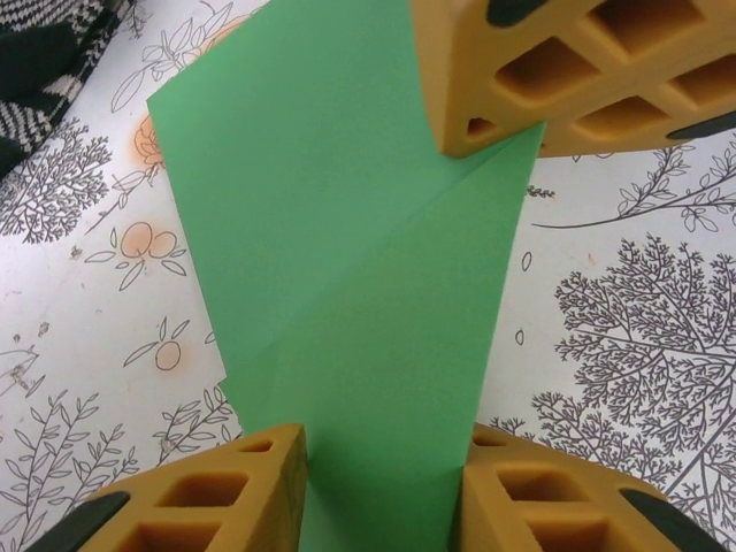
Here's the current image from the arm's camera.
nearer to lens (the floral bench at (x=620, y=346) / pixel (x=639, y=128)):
pixel (x=639, y=128)
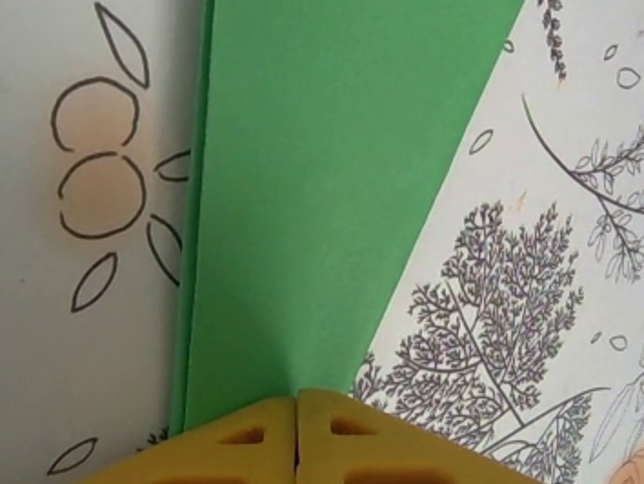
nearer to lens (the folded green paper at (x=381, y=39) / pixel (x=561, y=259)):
the folded green paper at (x=381, y=39)
